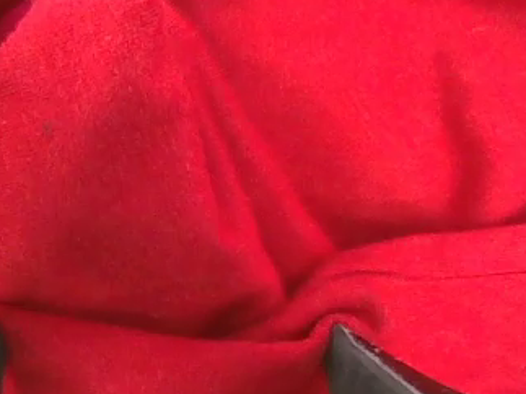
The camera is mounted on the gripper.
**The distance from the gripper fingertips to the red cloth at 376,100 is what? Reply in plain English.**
From the end effector fingertips to the red cloth at 376,100 it is 7.7 centimeters.

